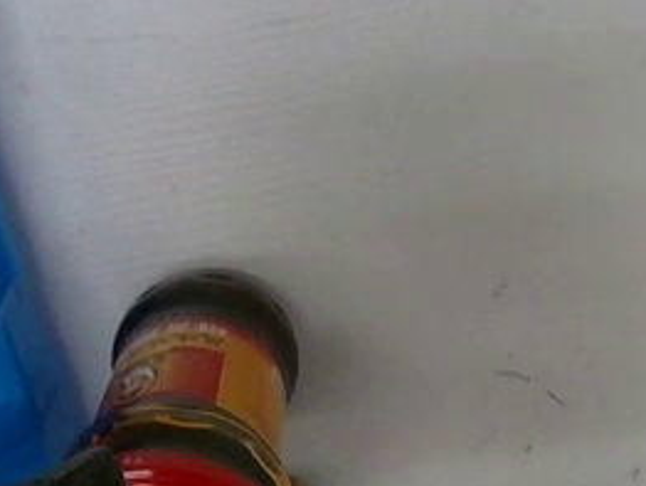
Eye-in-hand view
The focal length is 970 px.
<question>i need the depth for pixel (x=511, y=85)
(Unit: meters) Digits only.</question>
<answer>0.341</answer>
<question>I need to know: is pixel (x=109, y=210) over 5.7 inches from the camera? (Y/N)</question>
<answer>Y</answer>
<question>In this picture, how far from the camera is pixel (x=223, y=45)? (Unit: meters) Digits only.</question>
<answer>0.338</answer>
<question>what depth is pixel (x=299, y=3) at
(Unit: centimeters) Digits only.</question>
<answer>33.2</answer>
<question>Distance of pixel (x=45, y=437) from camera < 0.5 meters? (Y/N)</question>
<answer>Y</answer>
